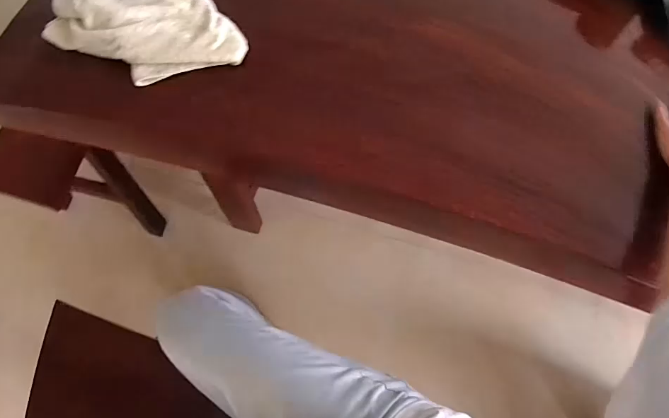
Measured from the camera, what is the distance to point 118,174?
952 millimetres

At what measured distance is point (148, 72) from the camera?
46.8cm

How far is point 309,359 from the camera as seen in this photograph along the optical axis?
1.825ft

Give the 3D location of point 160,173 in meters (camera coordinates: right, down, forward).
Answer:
(-0.512, -0.117, 1.222)

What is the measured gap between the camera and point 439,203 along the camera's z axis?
0.451m

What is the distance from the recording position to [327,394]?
51.4 centimetres

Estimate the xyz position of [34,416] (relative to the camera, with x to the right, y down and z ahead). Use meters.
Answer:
(-0.563, 0.354, 0.596)

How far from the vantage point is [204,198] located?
1.266 metres

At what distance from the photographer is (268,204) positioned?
4.295ft

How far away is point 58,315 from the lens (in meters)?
0.659

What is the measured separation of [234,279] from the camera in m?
1.173
